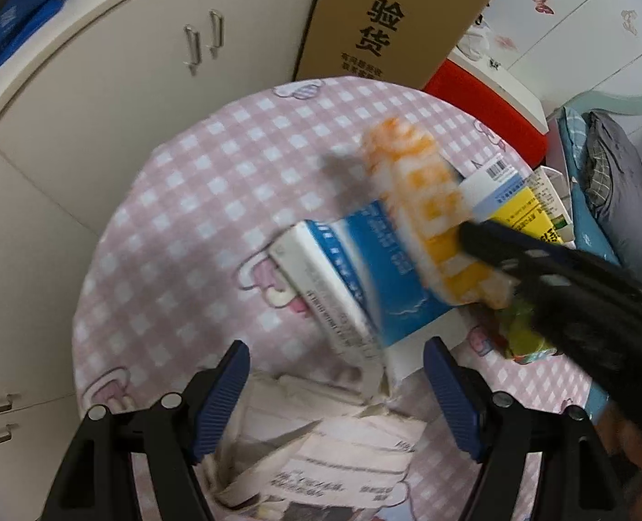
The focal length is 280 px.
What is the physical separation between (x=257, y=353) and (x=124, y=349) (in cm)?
9.2

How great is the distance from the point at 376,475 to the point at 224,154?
0.251 metres

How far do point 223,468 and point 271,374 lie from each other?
2.80 inches

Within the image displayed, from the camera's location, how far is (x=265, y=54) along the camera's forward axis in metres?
0.642

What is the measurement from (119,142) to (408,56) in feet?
2.736

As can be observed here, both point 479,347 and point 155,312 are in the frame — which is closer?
point 155,312

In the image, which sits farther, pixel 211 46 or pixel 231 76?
pixel 231 76

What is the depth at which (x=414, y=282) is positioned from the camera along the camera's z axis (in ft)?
0.575

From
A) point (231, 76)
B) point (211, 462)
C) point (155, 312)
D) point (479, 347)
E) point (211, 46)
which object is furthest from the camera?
point (231, 76)

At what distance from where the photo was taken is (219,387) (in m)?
0.084

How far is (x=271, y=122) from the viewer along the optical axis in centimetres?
20.8

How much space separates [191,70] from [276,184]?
1.470ft

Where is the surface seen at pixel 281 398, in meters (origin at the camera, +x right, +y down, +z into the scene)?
(-0.024, 0.080, 0.148)

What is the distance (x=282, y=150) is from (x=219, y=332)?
0.139 meters

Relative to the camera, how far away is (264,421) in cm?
14.3

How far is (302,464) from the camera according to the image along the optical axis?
0.137m

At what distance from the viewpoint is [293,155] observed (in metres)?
0.204

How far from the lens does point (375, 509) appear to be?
0.458 ft

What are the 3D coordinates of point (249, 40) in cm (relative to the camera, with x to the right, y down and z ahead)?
(-18.3, -53.9, 51.7)

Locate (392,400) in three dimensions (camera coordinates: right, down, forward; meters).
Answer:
(0.049, 0.098, 0.175)

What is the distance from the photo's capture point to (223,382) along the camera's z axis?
88 mm

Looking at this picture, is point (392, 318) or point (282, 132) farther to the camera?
point (282, 132)

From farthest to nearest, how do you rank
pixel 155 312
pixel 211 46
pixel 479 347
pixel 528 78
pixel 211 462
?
pixel 528 78, pixel 211 46, pixel 479 347, pixel 155 312, pixel 211 462
